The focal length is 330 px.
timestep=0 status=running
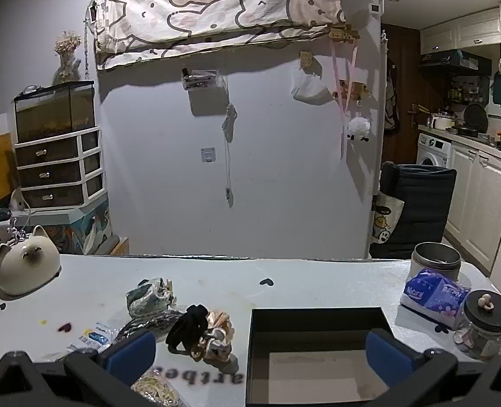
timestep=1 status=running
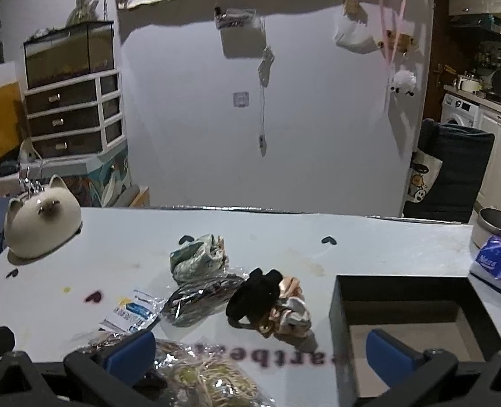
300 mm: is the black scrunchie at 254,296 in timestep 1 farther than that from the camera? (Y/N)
Y.
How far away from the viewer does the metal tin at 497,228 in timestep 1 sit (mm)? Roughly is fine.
About 498 mm.
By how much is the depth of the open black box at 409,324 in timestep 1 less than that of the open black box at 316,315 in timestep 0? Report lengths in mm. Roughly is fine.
69 mm.
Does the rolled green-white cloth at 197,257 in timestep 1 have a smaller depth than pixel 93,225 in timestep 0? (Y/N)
Y.
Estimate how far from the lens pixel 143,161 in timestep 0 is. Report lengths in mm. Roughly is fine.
About 1326 mm.
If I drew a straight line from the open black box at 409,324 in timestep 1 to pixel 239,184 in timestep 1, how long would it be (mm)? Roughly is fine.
About 998 mm.
